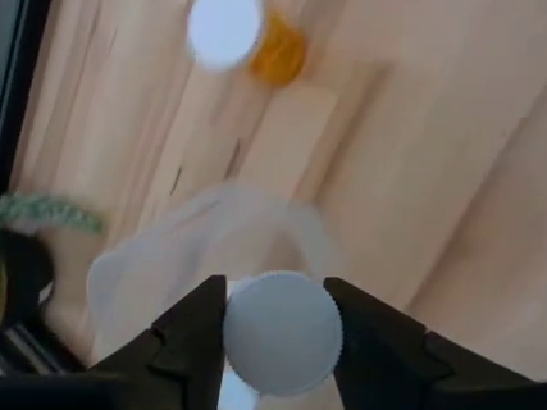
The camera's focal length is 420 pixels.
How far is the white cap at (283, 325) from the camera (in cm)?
9.2
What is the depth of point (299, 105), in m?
0.271
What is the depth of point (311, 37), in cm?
26.4
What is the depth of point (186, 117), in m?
0.316
